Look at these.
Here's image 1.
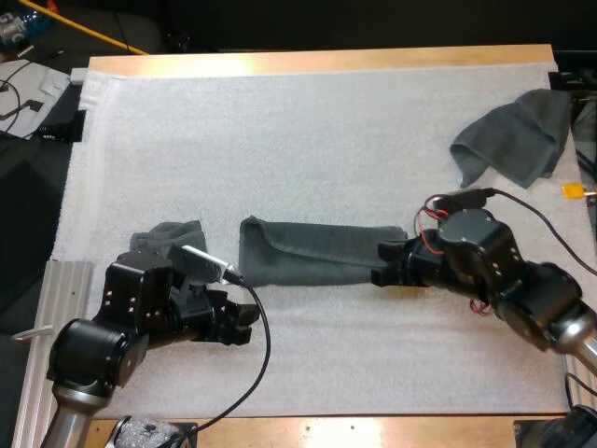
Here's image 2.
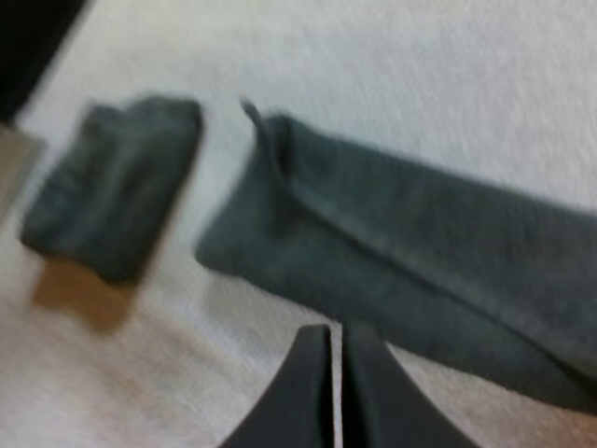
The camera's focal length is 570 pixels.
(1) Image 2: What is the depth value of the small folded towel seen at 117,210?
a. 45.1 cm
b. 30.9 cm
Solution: a
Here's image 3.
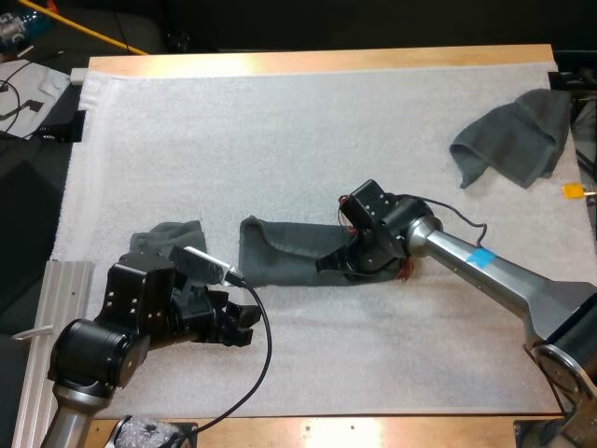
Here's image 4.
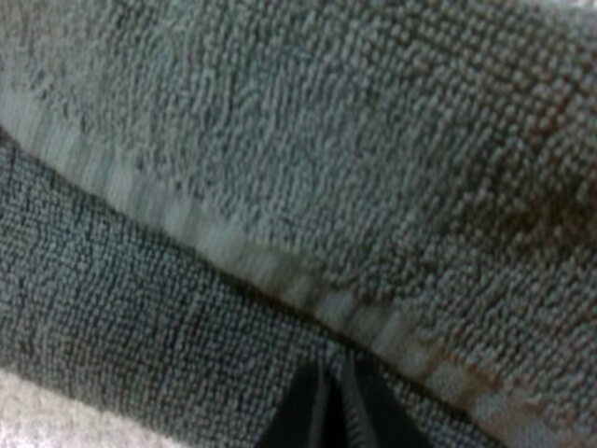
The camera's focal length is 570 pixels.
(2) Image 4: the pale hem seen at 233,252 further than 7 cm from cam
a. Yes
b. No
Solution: a
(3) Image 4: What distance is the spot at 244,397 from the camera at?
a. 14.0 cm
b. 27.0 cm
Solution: a
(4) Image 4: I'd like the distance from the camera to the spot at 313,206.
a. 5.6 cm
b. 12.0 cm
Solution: b
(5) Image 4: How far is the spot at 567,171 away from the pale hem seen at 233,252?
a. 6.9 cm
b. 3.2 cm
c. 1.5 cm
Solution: a
